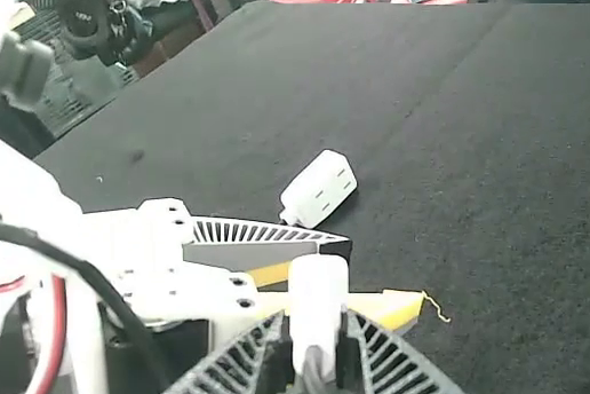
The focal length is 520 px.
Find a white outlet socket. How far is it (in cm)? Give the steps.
Location: (321, 188)
Endpoints: (298, 174), (334, 210)
Apparent span = √((334 − 298)² + (210 − 174)²) = 51 px
Real span ≈ 3.3 cm
Depth = focal length × real span ÷ apparent span = 520 × 3.3 ÷ 51 = 33.6 cm
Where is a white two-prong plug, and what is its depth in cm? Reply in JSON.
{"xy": [319, 284], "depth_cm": 12.3}
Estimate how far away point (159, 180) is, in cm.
44.1
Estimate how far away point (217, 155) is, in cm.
43.5
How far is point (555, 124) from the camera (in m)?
0.32
